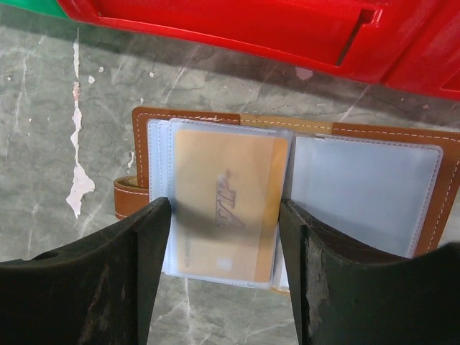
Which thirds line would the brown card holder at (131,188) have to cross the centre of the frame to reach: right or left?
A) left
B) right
B)
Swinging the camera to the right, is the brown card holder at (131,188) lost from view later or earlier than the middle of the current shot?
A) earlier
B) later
A)
